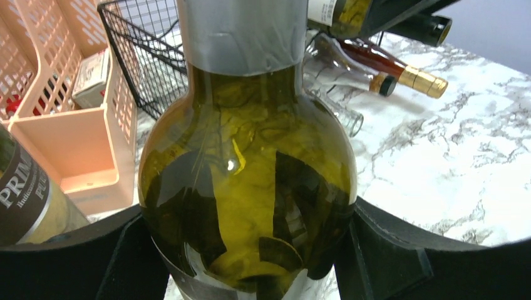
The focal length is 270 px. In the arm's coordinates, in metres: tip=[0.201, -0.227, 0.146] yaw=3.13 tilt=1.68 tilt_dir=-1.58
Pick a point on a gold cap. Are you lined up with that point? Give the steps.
Gold cap: at (430, 84)
Where the gripper would land if lowered vertically: (255, 282)
Gap right in the image ≈ 0.248 m
Gap up in the image ≈ 0.257 m
Image right, in the arm's axes = (cos(yaw), sin(yaw)) = (cos(3.13), sin(3.13)) = (-1.000, 0.012)
Image up, in the arm's axes = (-sin(yaw), cos(yaw)) = (-0.012, -1.000)
Move = gap right × image right + gap up × image up = 0.248 × (-1.000, 0.012) + 0.257 × (-0.012, -1.000) = (-0.251, -0.254) m
New position = tip + move = (0.201, -0.227) + (-0.251, -0.254) = (-0.050, -0.481) m
Length of the move = √((-0.251)² + (-0.254)²) = 0.357 m
Lined up (within 0.02 m)? 0.357 ≥ 0.02, so no
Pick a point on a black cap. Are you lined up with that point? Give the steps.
Black cap: at (387, 85)
Where the gripper would land if lowered vertically: (255, 282)
Gap right in the image ≈ 0.167 m
Gap up in the image ≈ 0.221 m
Image right, in the arm's axes = (cos(yaw), sin(yaw)) = (cos(3.13), sin(3.13)) = (-1.000, 0.012)
Image up, in the arm's axes = (-sin(yaw), cos(yaw)) = (-0.012, -1.000)
Move = gap right × image right + gap up × image up = 0.167 × (-1.000, 0.012) + 0.221 × (-0.012, -1.000) = (-0.170, -0.219) m
New position = tip + move = (0.201, -0.227) + (-0.170, -0.219) = (0.031, -0.446) m
Length of the move = √((-0.170)² + (-0.219)²) = 0.277 m
Lined up (within 0.02 m)? 0.277 ≥ 0.02, so no
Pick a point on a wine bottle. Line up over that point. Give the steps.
Wine bottle: at (248, 185)
Where the gripper would land if lowered vertically: (255, 282)
Gap right in the image ≈ 0.000 m
Gap up in the image ≈ -0.049 m (as if seen from straight overhead; perspective puts the point's pixel above the landing spot)
Image right, in the arm's axes = (cos(yaw), sin(yaw)) = (cos(3.13), sin(3.13)) = (-1.000, 0.012)
Image up, in the arm's axes = (-sin(yaw), cos(yaw)) = (-0.012, -1.000)
Move = gap right × image right + gap up × image up = 0.000 × (-1.000, 0.012) + (-0.049) × (-0.012, -1.000) = (0.001, 0.049) m
New position = tip + move = (0.201, -0.227) + (0.001, 0.049) = (0.202, -0.178) m
Length of the move = √(0.001² + 0.049²) = 0.049 m
Already lined up (within 0.02 m)? 0.049 ≥ 0.02, so no
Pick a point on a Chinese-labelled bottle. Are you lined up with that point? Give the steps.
Chinese-labelled bottle: at (362, 50)
Where the gripper would land if lowered vertically: (255, 282)
Gap right in the image ≈ 0.165 m
Gap up in the image ≈ 0.341 m
Image right, in the arm's axes = (cos(yaw), sin(yaw)) = (cos(3.13), sin(3.13)) = (-1.000, 0.012)
Image up, in the arm's axes = (-sin(yaw), cos(yaw)) = (-0.012, -1.000)
Move = gap right × image right + gap up × image up = 0.165 × (-1.000, 0.012) + 0.341 × (-0.012, -1.000) = (-0.169, -0.339) m
New position = tip + move = (0.201, -0.227) + (-0.169, -0.339) = (0.032, -0.566) m
Length of the move = √((-0.169)² + (-0.339)²) = 0.379 m
Lined up (within 0.02 m)? 0.379 ≥ 0.02, so no
